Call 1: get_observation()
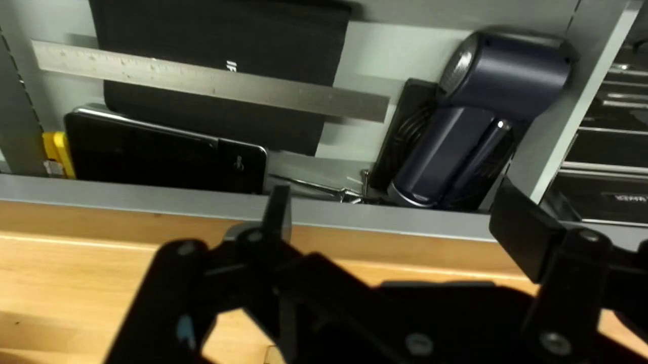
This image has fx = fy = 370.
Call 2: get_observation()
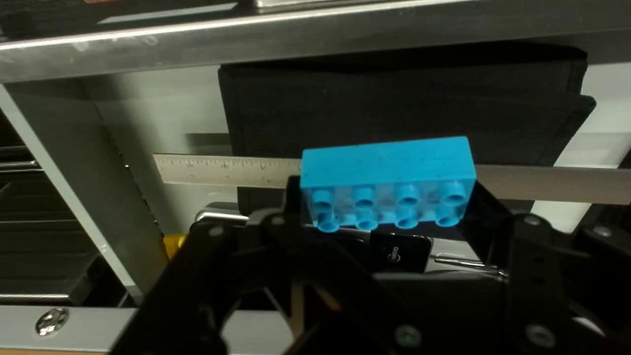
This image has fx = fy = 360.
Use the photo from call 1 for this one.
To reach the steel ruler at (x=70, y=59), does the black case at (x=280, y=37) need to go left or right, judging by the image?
left
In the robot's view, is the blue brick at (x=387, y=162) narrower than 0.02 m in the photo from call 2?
no
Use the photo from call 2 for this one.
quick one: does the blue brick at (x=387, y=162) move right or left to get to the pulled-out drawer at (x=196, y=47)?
left
